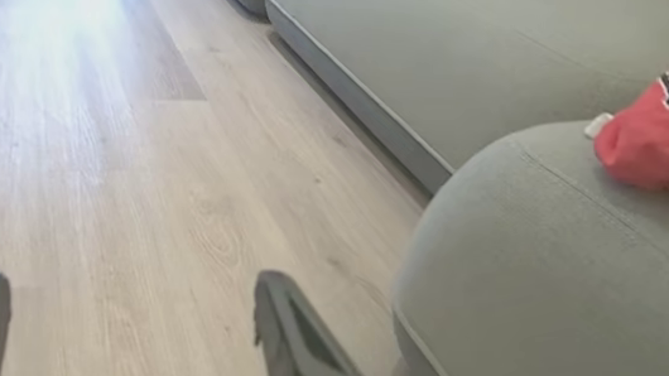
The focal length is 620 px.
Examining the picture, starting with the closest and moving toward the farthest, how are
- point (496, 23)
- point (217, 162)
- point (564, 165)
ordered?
1. point (564, 165)
2. point (496, 23)
3. point (217, 162)

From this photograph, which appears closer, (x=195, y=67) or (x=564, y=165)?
(x=564, y=165)

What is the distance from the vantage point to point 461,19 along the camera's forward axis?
1.09m

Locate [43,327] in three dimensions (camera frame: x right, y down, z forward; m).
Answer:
(-0.356, 0.175, 0.703)

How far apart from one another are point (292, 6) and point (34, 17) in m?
0.71

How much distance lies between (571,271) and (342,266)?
46.4cm

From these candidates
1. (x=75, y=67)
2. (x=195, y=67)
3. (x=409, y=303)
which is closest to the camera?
(x=409, y=303)

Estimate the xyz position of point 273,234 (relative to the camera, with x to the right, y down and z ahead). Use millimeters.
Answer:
(-99, 73, 1004)

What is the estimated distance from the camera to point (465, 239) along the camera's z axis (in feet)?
2.12

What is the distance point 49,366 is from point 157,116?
699mm

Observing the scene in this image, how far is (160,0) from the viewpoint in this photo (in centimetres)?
191.8

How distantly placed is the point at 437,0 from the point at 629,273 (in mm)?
743

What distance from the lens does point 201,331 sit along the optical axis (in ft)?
2.56

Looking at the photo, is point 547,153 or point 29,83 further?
point 29,83

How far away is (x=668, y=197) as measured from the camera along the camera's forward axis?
1.857 ft

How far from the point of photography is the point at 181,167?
1.11 meters

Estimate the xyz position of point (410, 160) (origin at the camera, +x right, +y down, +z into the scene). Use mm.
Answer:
(125, -48, 1185)

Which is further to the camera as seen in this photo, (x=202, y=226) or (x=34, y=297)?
(x=202, y=226)

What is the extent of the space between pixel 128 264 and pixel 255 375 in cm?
25.4

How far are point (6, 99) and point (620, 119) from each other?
42.49 inches

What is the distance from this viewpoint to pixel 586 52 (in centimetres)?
94.4

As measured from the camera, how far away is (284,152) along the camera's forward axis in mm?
1255

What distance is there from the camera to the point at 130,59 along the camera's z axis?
1.48 m
